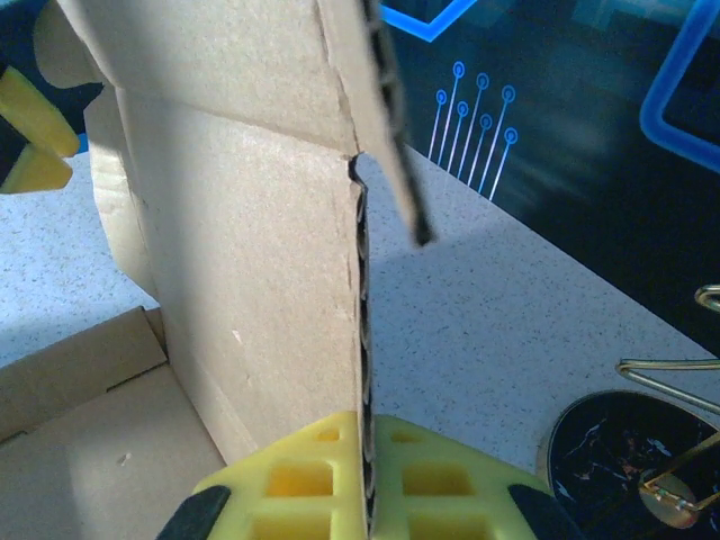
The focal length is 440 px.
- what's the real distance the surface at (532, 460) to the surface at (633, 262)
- 0.222 m or so.
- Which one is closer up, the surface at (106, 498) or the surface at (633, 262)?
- Pretty sure it's the surface at (106, 498).
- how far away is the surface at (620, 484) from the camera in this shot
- Its depth is about 0.288 m.
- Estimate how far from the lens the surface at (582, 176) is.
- Somewhere near 0.424 m.
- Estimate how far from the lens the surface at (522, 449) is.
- Maybe 0.323 m.
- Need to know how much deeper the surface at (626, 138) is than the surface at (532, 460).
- About 0.061 m.
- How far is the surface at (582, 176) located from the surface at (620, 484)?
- About 0.274 m, straight-line.
